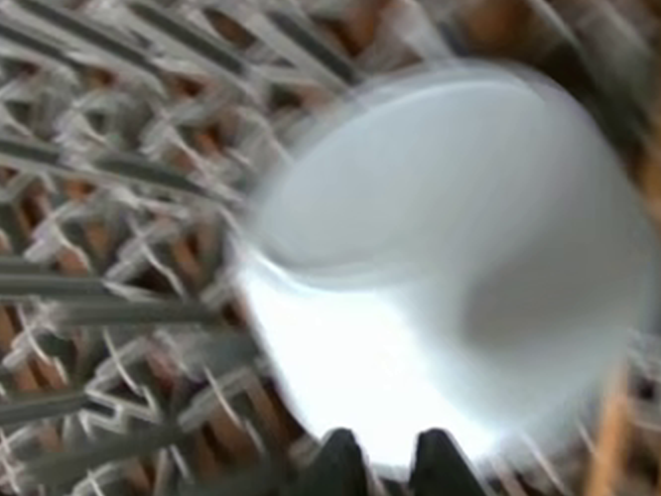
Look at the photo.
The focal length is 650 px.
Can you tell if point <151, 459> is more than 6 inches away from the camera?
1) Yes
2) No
1)
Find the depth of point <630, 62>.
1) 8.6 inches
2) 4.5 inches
1)
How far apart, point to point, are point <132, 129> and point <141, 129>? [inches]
0.2 inches
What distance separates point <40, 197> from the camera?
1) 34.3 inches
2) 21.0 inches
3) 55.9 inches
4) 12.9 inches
4)
